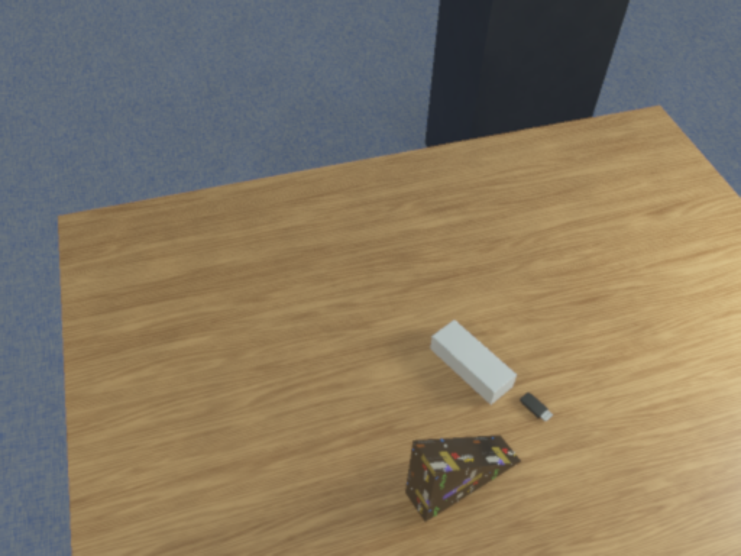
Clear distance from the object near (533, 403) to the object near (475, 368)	2 centimeters
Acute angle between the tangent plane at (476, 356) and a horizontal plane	0°
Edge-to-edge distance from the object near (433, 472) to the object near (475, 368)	4 centimeters
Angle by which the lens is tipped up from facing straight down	39°
